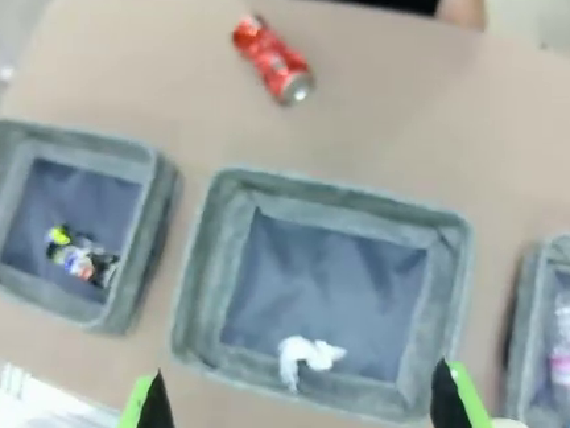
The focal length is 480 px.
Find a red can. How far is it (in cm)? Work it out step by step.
Position in the image: (284, 71)
Edge pixels: (258, 70), (288, 47)
Size in the image = sqrt((288 - 258)^2 + (70 - 47)^2) = 38 px
Real size: about 4.7 cm
Depth = focal length * real size / size in the image = 480 * 4.7 / 38 = 59.4 cm
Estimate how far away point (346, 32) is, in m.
0.604
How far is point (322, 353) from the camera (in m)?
0.504
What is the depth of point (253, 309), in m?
0.551
